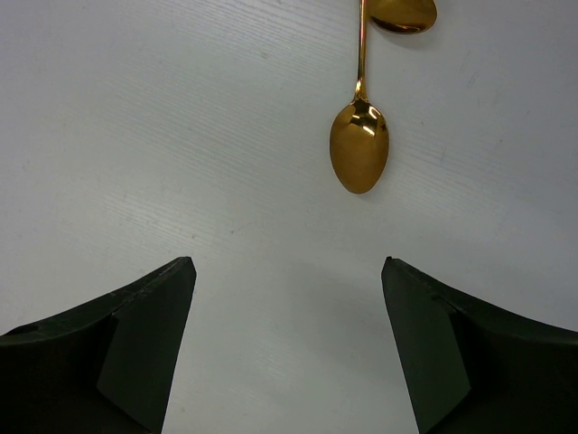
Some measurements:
Straight-line range from the fingertips to the gold spoon located at 394,15: 18.4 cm.
